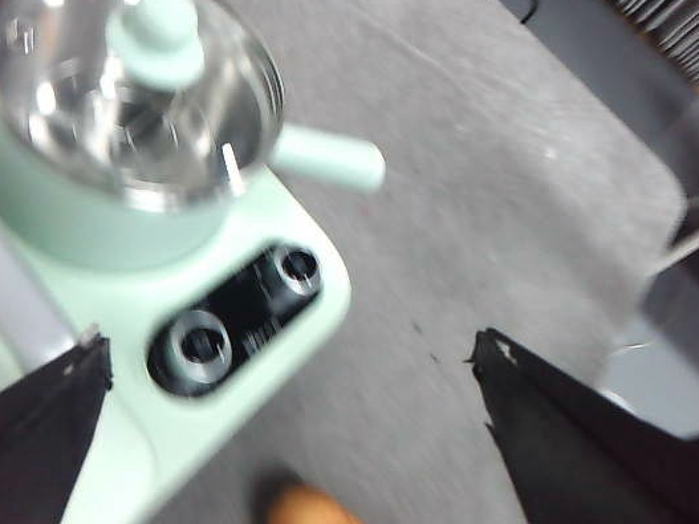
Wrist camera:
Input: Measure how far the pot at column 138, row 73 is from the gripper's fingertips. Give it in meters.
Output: 0.207m
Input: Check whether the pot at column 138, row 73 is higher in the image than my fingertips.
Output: yes
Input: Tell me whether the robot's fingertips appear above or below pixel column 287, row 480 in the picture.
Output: above
